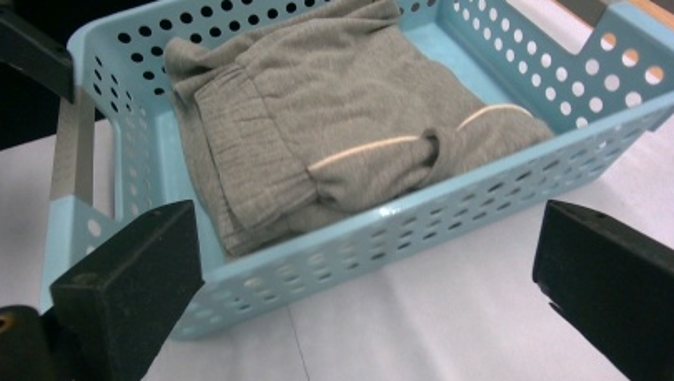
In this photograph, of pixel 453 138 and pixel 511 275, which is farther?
pixel 511 275

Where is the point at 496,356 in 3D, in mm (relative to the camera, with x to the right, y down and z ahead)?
(80, 83, 180)

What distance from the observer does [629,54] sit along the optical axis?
18.4cm

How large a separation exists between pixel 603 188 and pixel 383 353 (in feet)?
0.548

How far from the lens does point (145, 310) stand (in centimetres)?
6.6

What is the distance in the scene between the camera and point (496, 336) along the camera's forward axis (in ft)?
0.607

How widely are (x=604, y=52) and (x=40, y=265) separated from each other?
1.198ft

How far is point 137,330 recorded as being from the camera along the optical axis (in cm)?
6.4

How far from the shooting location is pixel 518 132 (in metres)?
0.169

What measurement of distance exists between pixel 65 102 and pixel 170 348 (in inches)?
5.76

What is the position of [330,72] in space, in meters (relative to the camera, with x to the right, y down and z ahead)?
(-0.005, -0.084, 0.258)

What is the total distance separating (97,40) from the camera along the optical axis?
0.238m

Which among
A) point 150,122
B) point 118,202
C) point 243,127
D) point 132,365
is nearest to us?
point 132,365

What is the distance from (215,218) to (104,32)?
0.485 feet

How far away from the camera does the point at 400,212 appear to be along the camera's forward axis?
0.450 feet

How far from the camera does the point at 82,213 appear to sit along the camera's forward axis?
0.161 meters

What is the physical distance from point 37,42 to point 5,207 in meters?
0.178

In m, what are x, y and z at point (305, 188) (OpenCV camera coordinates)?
(-0.015, -0.001, 0.172)

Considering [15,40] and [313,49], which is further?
[313,49]

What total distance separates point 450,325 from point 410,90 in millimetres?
160

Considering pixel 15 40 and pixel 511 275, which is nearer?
pixel 15 40

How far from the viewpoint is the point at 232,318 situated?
189 millimetres

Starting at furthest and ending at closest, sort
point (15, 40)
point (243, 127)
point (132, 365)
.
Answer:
point (243, 127) → point (15, 40) → point (132, 365)
